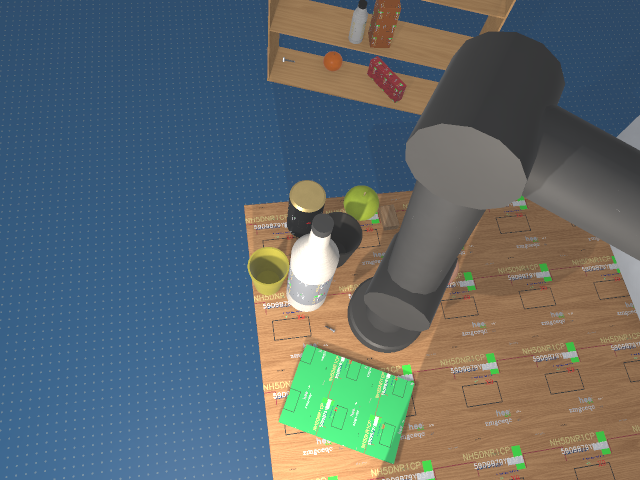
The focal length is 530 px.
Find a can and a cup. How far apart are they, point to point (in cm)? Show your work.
Can: pixel (304, 206), depth ≈ 94.8 cm
Cup: pixel (268, 269), depth ≈ 101.3 cm
Gap across the image ≈ 13.5 cm
Depth gap = 101.3 - 94.8 = 6.5 cm
Straight-line distance = √(gap across the image² + depth gap²) = √(13.5² + 6.5²) = 15.0 cm
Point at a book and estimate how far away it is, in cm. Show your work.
Location: (348, 403)
Opposite edges: (292, 383), (403, 423)
Span in pixels = √((403 - 292)² + (423 - 383)²) = 118 px
Physical span ≈ 20.3 cm
Depth = focal length × physical span / span in pixels = 530 × 20.3 / 118 = 91.2 cm
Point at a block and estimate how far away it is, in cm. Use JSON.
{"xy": [388, 217], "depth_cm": 107.3}
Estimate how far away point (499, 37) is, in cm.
46.8
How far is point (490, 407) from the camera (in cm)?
95.8
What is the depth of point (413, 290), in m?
0.76
